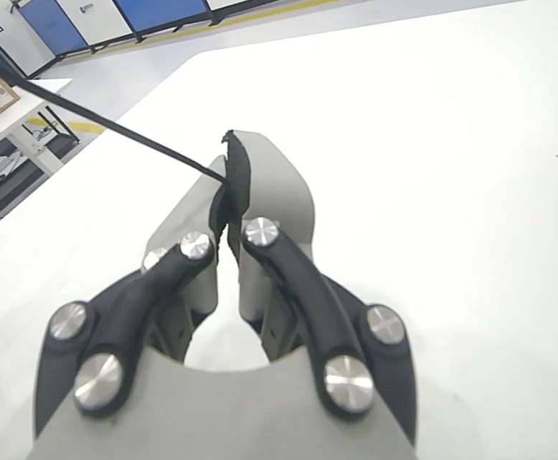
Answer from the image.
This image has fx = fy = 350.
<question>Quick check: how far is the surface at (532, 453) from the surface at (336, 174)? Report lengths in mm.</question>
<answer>Estimated: 179 mm.</answer>
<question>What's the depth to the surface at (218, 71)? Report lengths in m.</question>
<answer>About 0.488 m from the camera.</answer>
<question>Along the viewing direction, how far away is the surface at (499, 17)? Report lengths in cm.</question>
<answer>It's about 31.6 cm away.</answer>
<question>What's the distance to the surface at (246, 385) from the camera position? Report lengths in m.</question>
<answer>Looks like 0.061 m.</answer>
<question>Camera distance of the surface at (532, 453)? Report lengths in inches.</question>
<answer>The camera is 6.2 in from the surface at (532, 453).</answer>
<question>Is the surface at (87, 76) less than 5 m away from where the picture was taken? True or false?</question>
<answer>true</answer>
